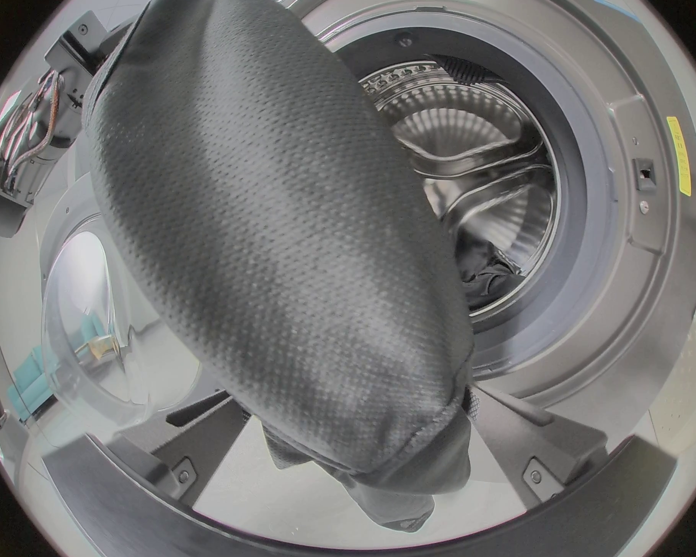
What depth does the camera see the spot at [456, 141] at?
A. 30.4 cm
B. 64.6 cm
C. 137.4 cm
A
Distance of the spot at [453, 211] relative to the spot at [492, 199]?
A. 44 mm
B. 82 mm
B
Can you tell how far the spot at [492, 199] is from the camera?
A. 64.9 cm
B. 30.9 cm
B
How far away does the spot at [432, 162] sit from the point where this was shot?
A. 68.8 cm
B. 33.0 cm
B
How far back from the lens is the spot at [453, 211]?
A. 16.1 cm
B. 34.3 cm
B
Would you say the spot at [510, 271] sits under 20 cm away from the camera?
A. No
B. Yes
A
